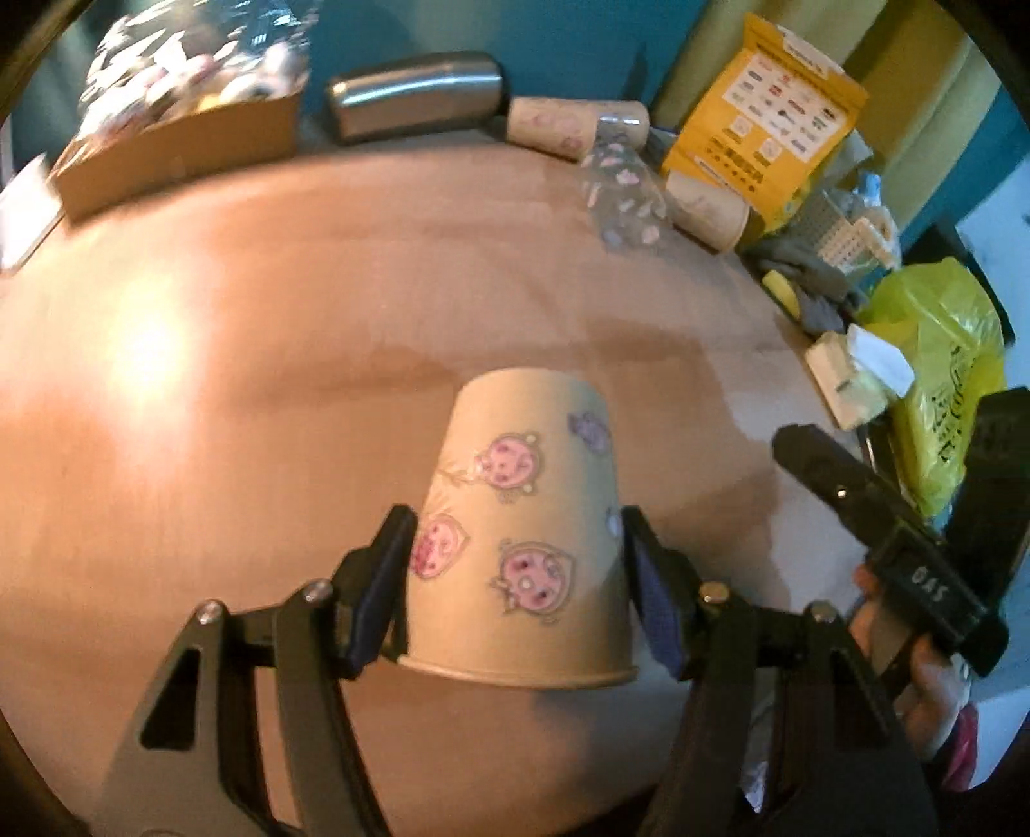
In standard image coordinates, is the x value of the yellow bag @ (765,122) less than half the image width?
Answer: No.
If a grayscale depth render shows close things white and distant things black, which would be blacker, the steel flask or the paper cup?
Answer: The steel flask.
